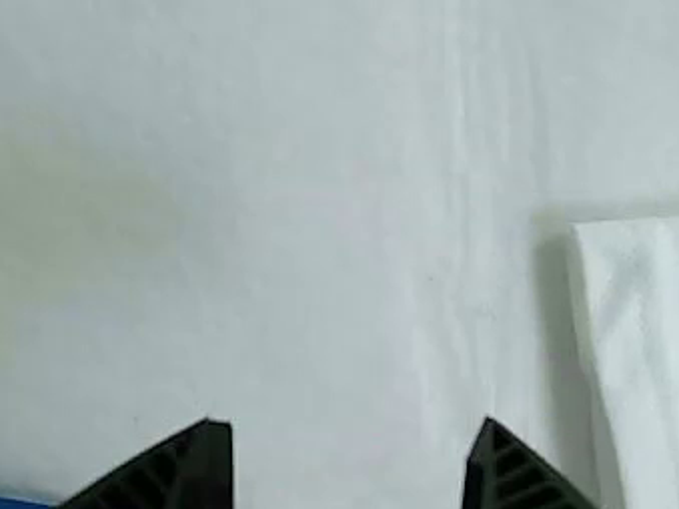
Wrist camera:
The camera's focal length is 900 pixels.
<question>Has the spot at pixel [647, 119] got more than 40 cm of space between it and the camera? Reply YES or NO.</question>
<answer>NO</answer>
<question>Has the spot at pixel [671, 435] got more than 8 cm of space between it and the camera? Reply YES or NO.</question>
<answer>YES</answer>
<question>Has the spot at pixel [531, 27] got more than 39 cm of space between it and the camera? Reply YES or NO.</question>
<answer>NO</answer>
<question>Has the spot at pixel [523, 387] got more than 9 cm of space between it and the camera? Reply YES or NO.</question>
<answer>YES</answer>
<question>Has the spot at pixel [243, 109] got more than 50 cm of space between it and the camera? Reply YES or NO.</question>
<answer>NO</answer>
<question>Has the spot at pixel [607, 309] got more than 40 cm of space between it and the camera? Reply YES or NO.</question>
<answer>NO</answer>
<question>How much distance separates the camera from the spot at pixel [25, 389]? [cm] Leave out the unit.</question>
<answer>20.9</answer>
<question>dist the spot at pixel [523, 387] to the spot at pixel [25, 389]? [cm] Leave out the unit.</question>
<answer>11.5</answer>
